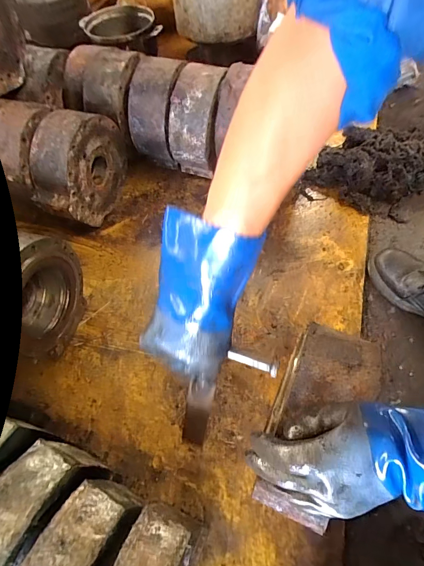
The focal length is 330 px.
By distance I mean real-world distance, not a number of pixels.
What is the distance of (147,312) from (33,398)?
9.81 inches

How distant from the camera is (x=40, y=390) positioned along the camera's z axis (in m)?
0.594

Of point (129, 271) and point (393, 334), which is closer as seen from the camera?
point (393, 334)

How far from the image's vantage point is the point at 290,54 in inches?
9.02

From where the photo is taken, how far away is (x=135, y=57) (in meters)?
0.747

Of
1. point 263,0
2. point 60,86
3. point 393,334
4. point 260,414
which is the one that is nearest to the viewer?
point 260,414

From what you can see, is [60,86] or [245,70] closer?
[245,70]

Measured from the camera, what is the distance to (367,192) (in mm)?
781

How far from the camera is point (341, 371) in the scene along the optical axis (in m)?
0.374

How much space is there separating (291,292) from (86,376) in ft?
1.397

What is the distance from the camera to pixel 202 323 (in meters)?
0.335

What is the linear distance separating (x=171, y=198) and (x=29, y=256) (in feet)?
1.361

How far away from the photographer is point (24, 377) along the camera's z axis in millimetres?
598

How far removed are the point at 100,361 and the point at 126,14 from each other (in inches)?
46.62

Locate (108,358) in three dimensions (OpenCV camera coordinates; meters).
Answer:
(-0.194, 0.142, 0.623)

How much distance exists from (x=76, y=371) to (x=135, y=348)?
114mm

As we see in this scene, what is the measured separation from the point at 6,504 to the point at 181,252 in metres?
0.324

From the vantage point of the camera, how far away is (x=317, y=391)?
36.2 cm

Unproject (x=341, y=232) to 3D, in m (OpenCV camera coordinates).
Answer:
(0.291, -0.113, 0.749)

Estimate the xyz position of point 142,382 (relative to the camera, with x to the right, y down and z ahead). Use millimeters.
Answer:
(-124, 178, 595)

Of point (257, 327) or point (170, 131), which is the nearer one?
point (257, 327)

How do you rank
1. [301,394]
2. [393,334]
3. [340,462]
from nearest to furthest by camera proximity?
[340,462] → [301,394] → [393,334]

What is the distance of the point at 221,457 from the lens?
0.529 meters
